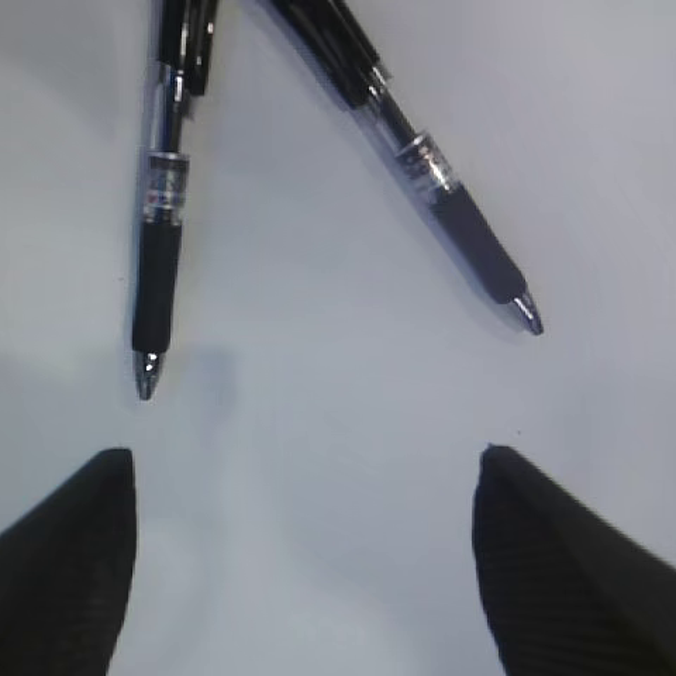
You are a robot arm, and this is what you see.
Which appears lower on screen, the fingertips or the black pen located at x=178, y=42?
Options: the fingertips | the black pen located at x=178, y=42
the fingertips
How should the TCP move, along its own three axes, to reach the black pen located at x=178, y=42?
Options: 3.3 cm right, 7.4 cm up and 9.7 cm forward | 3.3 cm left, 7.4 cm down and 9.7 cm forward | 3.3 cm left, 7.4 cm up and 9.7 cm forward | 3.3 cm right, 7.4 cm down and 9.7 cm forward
3.3 cm left, 7.4 cm up and 9.7 cm forward
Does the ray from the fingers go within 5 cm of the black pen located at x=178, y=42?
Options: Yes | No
No
